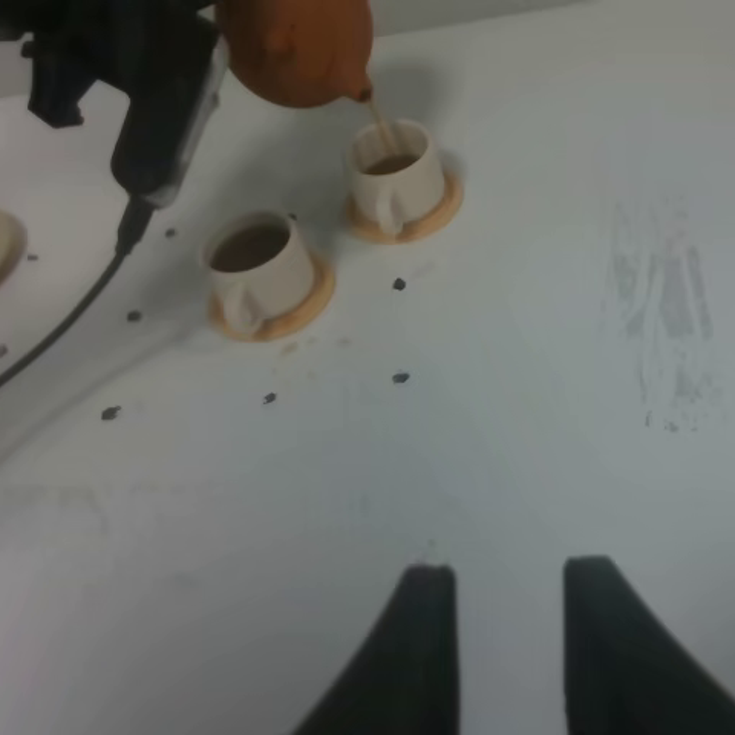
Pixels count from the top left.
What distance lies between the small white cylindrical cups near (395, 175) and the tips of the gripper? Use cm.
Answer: 43.2 cm.
